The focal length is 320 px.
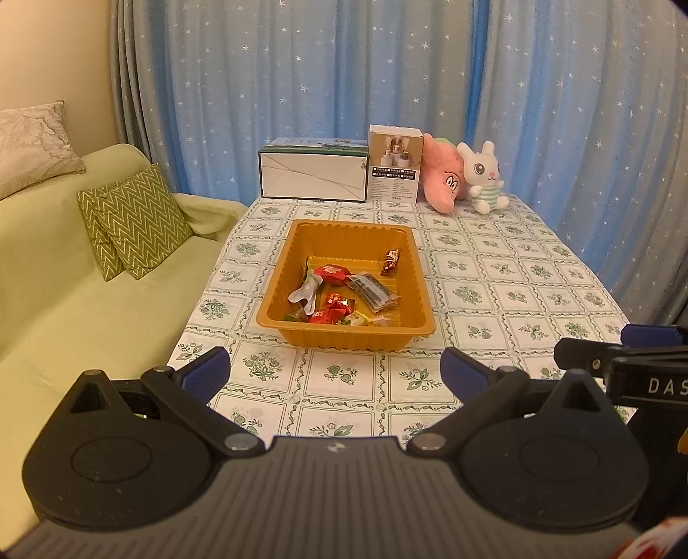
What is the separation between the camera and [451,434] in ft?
0.202

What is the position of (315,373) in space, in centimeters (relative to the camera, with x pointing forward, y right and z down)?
(38.5, -2.5, 12.7)

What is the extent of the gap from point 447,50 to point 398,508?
3.344 ft

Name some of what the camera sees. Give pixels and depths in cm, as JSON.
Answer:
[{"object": "white box", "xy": [314, 176], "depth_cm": 77.5}, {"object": "orange tray", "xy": [275, 301], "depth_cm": 41.2}, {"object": "snacks", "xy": [340, 297], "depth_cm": 47.5}, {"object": "taller box", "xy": [394, 164], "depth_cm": 76.0}, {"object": "bench", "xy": [495, 297], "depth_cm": 50.8}, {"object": "pink plush", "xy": [443, 179], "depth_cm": 77.0}]

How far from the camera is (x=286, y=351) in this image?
0.413m

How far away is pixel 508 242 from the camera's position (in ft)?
2.164

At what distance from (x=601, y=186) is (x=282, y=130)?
3.868 ft

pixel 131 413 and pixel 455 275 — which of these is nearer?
pixel 131 413

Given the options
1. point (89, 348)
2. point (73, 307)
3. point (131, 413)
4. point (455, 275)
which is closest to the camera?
point (131, 413)

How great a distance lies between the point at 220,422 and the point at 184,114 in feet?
4.815

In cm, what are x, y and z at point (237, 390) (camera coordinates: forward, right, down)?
(35.9, -11.9, 14.4)

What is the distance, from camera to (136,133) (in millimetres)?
1264

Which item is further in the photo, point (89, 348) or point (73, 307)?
point (73, 307)

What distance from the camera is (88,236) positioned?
993 mm

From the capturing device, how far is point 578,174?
0.844m

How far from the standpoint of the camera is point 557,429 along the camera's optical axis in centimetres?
5.4

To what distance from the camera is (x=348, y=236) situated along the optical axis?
0.576 m

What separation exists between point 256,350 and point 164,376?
0.340 metres
